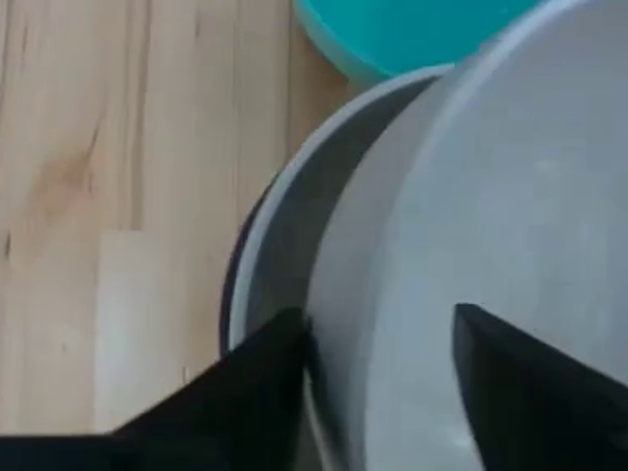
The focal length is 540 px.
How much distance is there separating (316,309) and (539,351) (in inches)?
1.59

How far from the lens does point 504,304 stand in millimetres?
143

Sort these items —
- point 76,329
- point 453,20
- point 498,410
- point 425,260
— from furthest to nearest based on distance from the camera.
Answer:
point 453,20 > point 76,329 > point 425,260 > point 498,410

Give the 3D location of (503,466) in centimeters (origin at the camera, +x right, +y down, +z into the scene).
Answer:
(2.9, 3.6, 8.1)

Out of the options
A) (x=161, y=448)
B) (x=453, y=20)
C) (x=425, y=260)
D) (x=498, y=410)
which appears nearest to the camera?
(x=161, y=448)

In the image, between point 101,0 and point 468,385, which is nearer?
point 468,385

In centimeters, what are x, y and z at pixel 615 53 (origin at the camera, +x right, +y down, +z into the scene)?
(6.8, -4.1, 11.7)

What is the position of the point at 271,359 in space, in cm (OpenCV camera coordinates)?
(-0.6, 1.8, 8.0)

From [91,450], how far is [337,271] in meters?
0.065

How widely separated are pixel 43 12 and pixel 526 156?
0.268 meters

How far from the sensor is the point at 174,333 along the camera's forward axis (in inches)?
11.10

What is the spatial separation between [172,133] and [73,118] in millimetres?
51

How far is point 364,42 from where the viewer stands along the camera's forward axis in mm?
290

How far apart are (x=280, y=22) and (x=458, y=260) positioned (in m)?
0.221

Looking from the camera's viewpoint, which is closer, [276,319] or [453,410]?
[276,319]

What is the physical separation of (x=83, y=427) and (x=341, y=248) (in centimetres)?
23.0

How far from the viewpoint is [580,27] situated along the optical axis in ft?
0.364

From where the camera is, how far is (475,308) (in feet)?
0.340

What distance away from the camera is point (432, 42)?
0.296 m

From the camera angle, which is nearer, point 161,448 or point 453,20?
point 161,448

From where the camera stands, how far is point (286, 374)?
0.080 meters

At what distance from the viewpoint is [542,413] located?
0.069 meters

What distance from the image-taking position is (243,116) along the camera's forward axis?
0.299 metres
